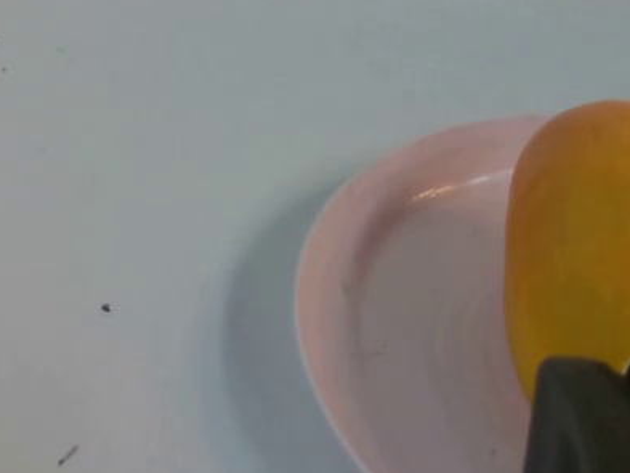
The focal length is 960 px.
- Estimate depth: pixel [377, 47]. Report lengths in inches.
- 15.6 inches.
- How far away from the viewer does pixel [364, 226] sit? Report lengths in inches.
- 11.9 inches.
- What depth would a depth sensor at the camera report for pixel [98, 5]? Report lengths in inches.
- 16.2 inches.
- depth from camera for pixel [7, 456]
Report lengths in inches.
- 9.6 inches.
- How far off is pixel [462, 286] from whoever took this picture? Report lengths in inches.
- 11.6 inches.
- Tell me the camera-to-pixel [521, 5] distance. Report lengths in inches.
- 16.8 inches.
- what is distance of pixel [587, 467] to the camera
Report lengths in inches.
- 3.5 inches.
